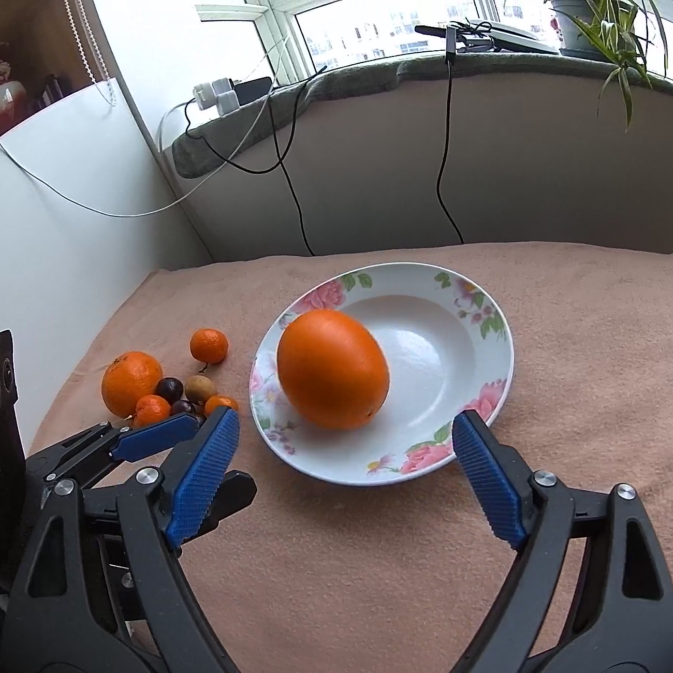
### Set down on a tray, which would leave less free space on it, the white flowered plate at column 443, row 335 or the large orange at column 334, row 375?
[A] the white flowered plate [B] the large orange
[A] the white flowered plate

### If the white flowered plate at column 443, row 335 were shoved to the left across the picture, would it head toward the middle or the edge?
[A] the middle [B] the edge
[A] the middle

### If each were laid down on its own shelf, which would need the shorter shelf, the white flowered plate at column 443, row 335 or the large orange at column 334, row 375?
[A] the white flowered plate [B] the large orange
[B] the large orange

